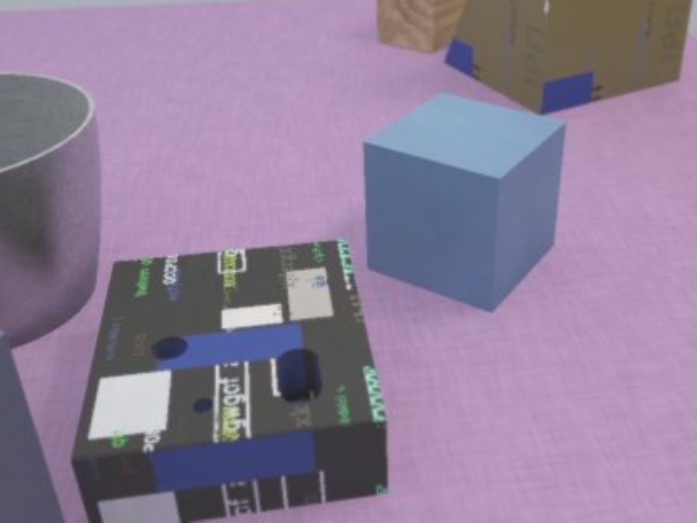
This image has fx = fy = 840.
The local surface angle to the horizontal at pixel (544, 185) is 90°.
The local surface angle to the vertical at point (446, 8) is 0°.
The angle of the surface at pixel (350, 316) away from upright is 90°.
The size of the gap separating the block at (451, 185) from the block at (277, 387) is 18 millimeters.
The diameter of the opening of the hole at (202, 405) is 4 millimeters.
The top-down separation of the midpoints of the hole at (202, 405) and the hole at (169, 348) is 22 millimeters.
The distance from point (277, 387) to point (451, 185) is 77 millimeters.
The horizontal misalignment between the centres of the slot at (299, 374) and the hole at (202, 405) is 21 millimeters.
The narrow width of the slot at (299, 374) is 9 millimeters.
